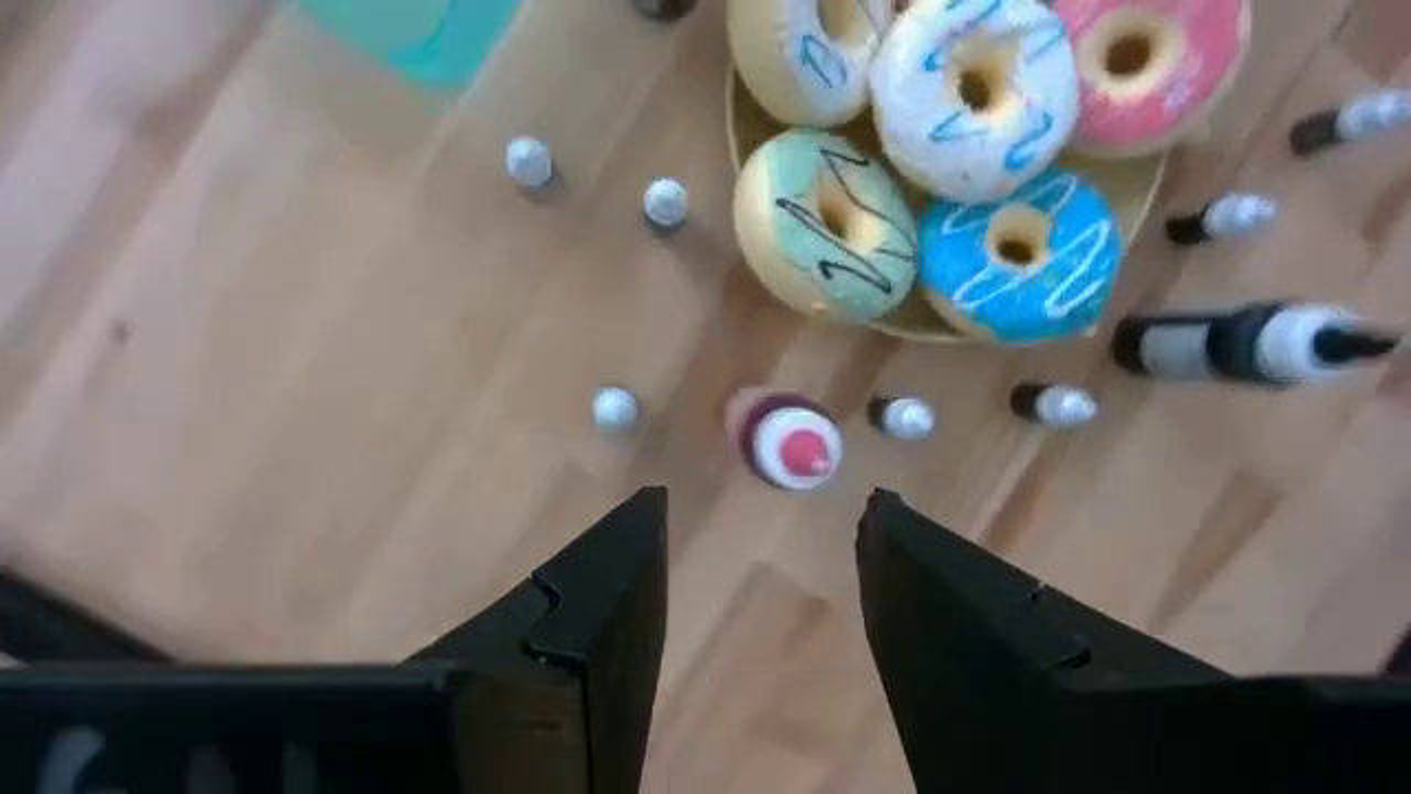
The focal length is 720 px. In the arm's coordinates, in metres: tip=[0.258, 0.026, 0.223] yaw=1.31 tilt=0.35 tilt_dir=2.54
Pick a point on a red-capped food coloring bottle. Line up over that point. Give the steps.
Red-capped food coloring bottle: pixel (781, 428)
Going straight down, the gripper lands at: (677, 435)
Offset right in the image: about 0.027 m
Offset up in the image: about 0.007 m
Image right, in the arm's axes = (cos(yaw), sin(yaw)) = (cos(1.31), sin(1.31)) = (0.258, 0.966)
Image up, in the arm's axes = (-sin(yaw), cos(yaw)) = (-0.966, 0.258)
Move = offset right * image right + offset up * image up = 0.027 * (0.258, 0.966) + 0.007 * (-0.966, 0.258) = (0.000, 0.028) m
Goal = tip + move = (0.258, 0.026) + (0.000, 0.028) = (0.258, 0.054) m
Length of the move = sqrt(0.000^2 + 0.028^2) = 0.028 m
Lined up before the move (within 0.02 m)? 0.028 >= 0.02, so no
